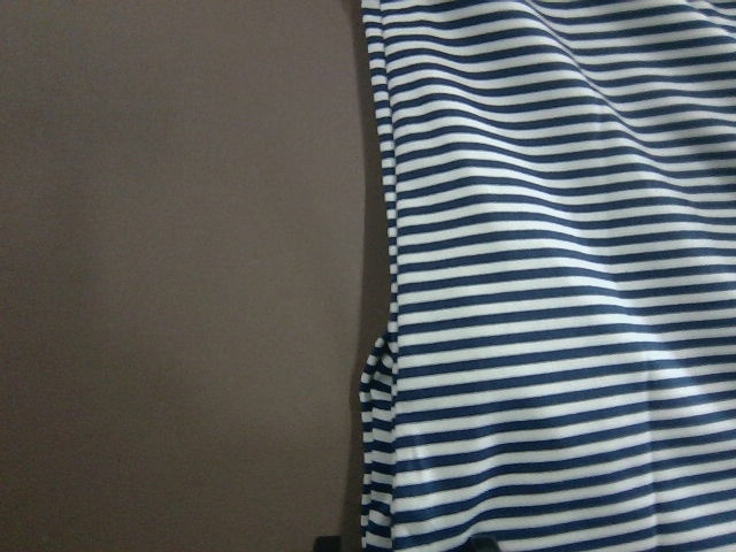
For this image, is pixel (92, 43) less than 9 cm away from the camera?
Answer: No
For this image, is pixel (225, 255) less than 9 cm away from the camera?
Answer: No
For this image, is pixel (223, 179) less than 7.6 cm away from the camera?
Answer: No
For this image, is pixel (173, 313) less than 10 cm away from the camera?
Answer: No
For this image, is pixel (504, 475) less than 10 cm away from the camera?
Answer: No
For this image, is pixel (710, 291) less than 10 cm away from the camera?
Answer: No
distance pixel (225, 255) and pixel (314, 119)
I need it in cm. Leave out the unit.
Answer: 5.7
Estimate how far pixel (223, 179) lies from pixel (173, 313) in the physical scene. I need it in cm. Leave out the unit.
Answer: 4.7
